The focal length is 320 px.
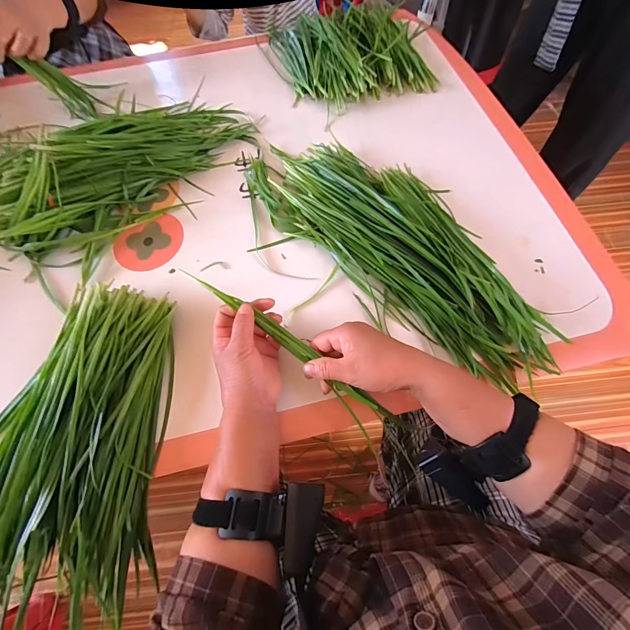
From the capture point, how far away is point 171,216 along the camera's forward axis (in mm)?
479

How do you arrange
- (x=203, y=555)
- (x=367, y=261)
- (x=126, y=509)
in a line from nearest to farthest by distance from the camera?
1. (x=203, y=555)
2. (x=126, y=509)
3. (x=367, y=261)

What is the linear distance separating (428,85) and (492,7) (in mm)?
1308

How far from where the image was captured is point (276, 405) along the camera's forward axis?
0.348 metres

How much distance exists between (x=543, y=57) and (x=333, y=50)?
0.592 m

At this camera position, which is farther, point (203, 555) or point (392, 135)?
point (392, 135)

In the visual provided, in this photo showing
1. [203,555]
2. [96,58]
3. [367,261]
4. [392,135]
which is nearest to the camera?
[203,555]

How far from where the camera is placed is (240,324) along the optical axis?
1.060ft

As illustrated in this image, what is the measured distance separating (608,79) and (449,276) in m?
0.858

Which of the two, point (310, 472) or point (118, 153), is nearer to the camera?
point (118, 153)

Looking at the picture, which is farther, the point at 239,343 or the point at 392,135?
the point at 392,135

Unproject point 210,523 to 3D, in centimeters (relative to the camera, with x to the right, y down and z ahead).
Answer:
(-8.6, 17.4, 26.8)

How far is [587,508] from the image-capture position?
235 mm

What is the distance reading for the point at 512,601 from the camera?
192mm

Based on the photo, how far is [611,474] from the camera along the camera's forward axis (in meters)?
0.235

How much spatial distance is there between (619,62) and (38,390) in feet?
4.096

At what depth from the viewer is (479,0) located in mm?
1301

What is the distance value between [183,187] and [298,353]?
1.111 ft

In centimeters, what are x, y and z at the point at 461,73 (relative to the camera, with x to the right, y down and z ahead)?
(26.5, -43.6, 58.9)

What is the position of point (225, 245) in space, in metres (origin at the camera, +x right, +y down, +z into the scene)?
(-0.122, -0.094, 0.454)

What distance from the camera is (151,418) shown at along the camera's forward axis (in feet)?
1.157

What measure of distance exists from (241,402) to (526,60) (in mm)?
1173

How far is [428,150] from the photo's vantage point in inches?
19.83
